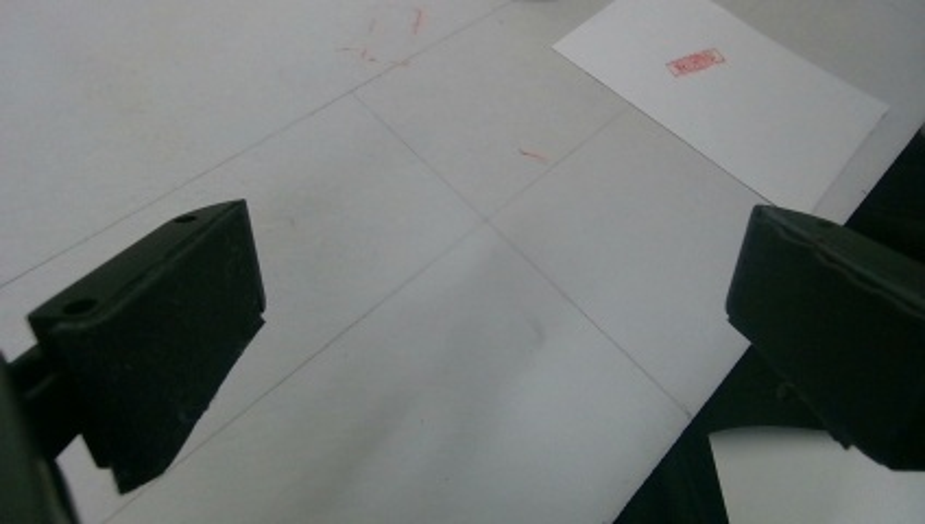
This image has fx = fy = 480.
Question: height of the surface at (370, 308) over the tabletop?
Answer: Approximately 0.0 cm

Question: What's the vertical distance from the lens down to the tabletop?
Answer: Approximately 16.9 cm

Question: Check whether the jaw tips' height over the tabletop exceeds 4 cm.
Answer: Yes

